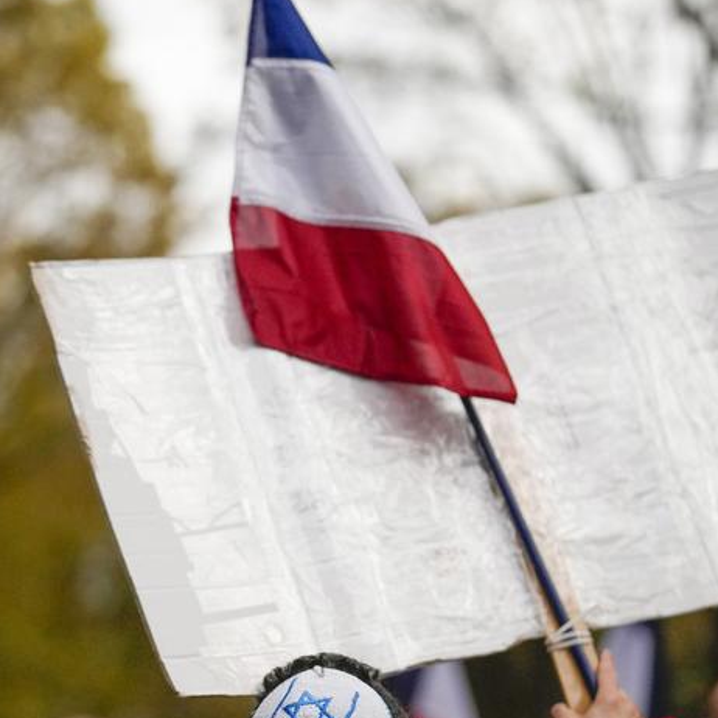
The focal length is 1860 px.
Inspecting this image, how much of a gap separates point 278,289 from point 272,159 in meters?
0.29

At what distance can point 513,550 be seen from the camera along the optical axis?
3.23 meters

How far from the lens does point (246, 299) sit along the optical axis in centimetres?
341

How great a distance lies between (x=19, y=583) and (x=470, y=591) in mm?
21887

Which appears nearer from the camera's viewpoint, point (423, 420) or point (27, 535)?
point (423, 420)

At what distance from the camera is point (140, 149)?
17680 millimetres

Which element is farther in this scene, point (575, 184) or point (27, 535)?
point (27, 535)

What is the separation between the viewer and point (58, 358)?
3.17 metres

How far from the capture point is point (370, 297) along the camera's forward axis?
137 inches

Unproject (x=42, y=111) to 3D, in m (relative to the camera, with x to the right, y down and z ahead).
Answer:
(-2.84, -2.23, 16.93)

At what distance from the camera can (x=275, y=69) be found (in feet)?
11.7

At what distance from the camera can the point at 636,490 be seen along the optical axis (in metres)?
3.39

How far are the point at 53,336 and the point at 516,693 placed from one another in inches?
943

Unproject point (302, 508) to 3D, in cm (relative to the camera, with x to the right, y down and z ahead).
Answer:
(-10, 26, 322)

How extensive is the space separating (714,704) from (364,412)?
1.70 meters

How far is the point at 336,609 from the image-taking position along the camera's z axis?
3.09 metres

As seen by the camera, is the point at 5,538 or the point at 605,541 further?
the point at 5,538

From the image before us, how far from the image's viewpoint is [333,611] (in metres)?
3.09

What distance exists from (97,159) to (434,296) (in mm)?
14372

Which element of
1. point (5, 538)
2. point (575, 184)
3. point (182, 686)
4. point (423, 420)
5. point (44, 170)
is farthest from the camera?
point (5, 538)

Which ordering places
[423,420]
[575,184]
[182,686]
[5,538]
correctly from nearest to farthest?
[182,686] < [423,420] < [575,184] < [5,538]

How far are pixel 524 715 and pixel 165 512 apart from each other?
77.5 feet

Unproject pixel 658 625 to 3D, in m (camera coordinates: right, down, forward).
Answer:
(1.26, 1.13, 7.82)
